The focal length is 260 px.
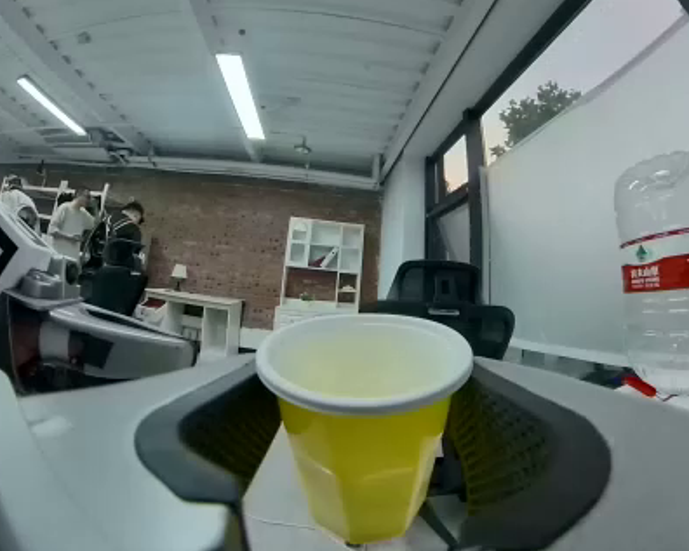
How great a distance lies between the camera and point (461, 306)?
74.5 cm

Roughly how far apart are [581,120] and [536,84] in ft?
1.547

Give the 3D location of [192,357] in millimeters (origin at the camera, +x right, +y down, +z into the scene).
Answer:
(-115, 64, 186)

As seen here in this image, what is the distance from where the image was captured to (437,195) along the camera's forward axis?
97.44 inches

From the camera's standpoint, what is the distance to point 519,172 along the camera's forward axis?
4.251ft

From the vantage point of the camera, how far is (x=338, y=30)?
1.370 metres

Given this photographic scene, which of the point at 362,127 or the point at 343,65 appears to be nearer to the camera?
the point at 343,65

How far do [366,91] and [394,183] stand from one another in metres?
1.184

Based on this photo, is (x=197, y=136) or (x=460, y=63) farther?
(x=197, y=136)

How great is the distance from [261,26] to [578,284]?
253.2cm

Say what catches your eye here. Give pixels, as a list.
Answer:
- bottle [672, 263]
- cup [364, 447]

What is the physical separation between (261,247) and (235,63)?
2192 mm

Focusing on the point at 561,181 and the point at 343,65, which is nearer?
the point at 561,181

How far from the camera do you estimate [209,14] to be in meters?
1.209

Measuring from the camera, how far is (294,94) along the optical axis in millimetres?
2095

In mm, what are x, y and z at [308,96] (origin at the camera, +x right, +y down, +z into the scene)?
(-363, -1664, 2110)

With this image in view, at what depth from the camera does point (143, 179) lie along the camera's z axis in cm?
320.5

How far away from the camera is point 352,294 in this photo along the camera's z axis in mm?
3283
